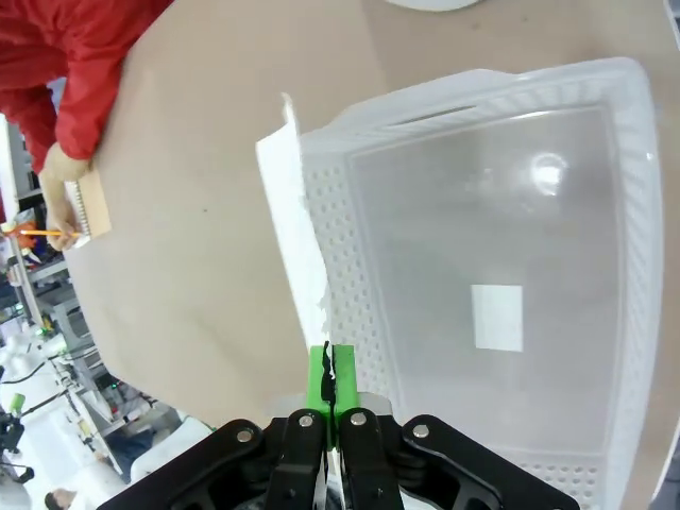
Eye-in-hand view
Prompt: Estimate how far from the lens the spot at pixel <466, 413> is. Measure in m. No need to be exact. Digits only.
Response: 0.29

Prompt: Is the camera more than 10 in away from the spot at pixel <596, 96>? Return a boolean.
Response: False

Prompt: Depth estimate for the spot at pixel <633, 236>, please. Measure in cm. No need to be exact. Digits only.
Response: 17

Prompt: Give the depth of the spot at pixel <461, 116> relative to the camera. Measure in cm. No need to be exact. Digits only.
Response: 22

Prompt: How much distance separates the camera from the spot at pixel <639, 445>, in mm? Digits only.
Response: 209

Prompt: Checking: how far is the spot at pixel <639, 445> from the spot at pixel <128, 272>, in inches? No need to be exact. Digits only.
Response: 28

